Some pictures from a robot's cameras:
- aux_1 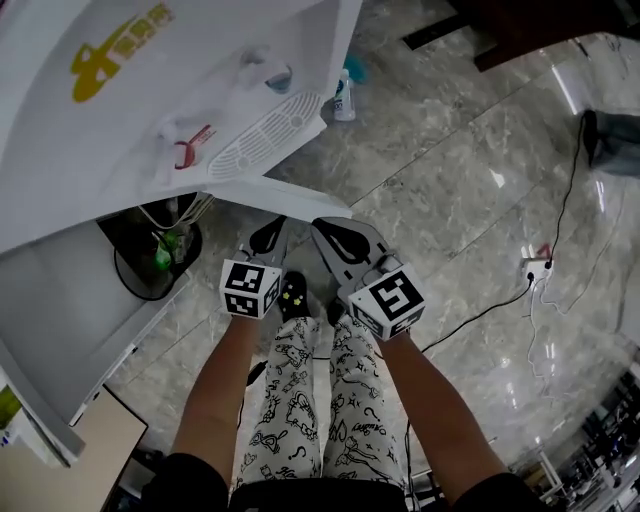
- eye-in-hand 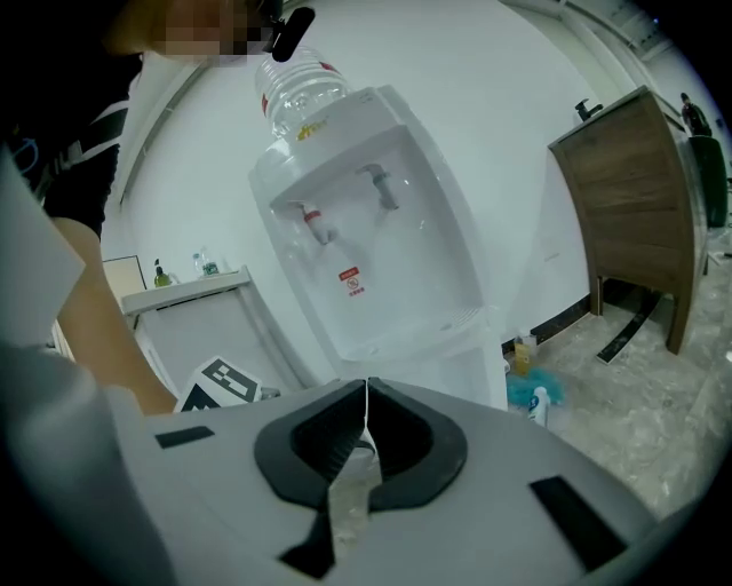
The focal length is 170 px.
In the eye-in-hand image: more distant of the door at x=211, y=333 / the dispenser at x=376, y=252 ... door
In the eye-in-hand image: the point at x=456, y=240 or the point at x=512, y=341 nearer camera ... point at x=456, y=240
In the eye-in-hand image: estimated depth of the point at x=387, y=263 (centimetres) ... 26.9
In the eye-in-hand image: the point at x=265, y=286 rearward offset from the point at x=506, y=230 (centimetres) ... 19.3
